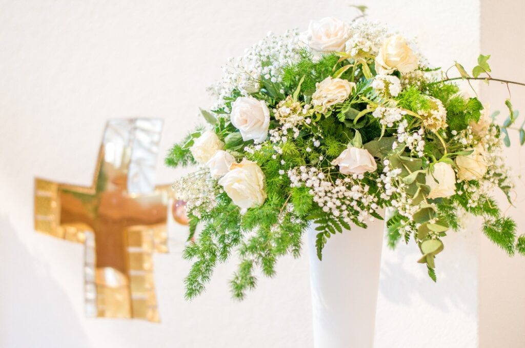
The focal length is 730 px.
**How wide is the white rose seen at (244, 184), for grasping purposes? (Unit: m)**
0.065

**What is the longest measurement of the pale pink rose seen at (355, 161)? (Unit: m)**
0.060

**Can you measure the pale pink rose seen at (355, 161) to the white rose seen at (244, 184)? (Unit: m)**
0.151

